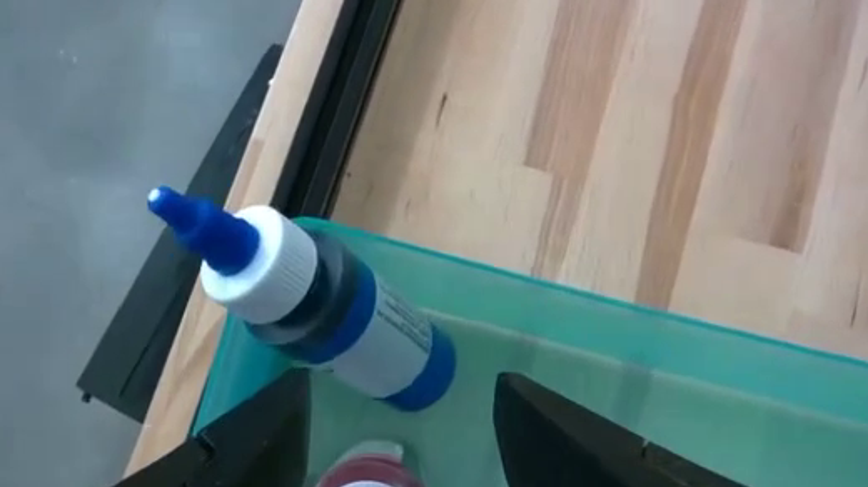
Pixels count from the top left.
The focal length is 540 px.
The end effector points straight at the green tray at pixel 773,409 after shifting 144 mm to the right and 50 mm down.
Pointing the fingers straight at the blue-capped bottle calls for a shift of 29 mm to the left and 19 mm up.
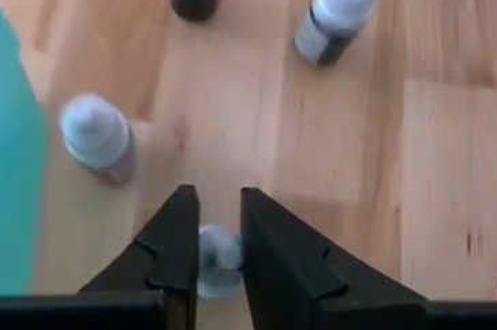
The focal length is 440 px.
The end effector points straight at the white-capped bottle at pixel 96,130 after shifting 33 mm to the left and 19 mm up.
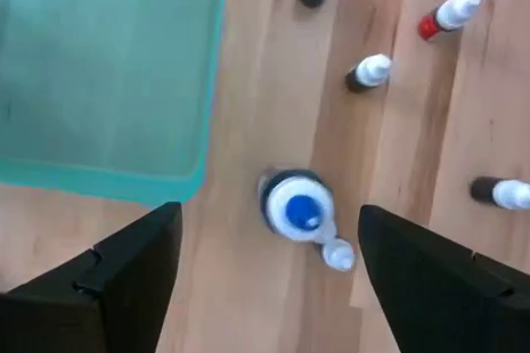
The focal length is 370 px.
The end effector points straight at the green tray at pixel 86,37 after shifting 121 mm to the left and 49 mm up.
